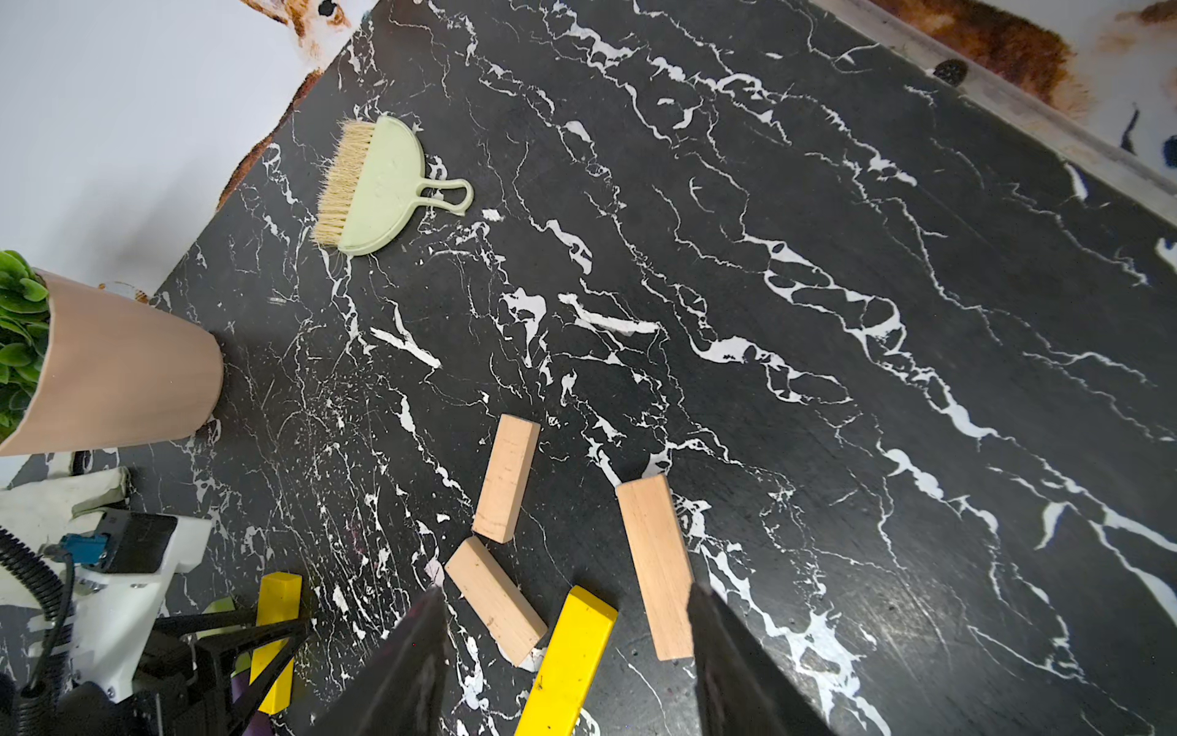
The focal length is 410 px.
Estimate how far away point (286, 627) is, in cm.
29.5
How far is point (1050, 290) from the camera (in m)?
0.200
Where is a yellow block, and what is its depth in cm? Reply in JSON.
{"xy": [586, 622], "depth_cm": 24.0}
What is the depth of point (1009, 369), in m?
0.201
